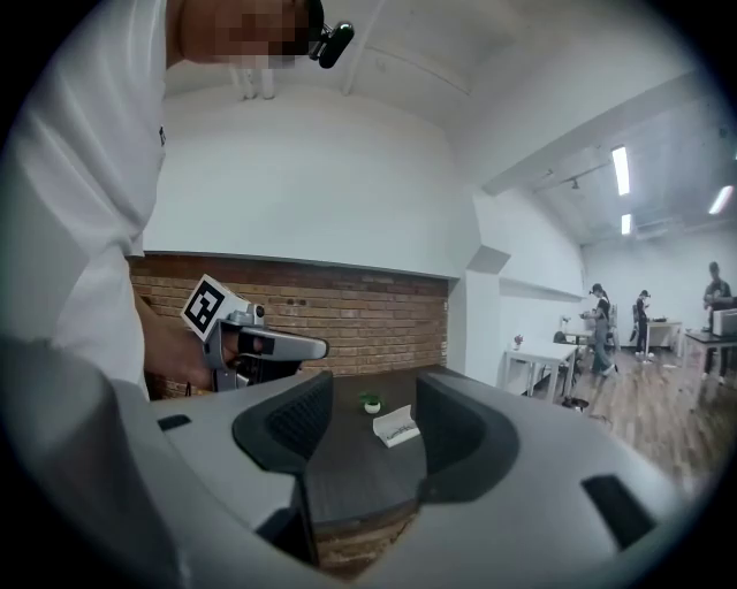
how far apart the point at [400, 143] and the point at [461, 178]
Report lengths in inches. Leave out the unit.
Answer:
23.5
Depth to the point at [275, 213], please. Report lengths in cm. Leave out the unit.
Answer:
82.9
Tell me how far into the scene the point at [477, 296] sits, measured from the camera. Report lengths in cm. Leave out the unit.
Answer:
114.4
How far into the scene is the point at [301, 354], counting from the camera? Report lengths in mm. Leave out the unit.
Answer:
189
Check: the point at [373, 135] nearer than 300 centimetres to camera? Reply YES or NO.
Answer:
YES
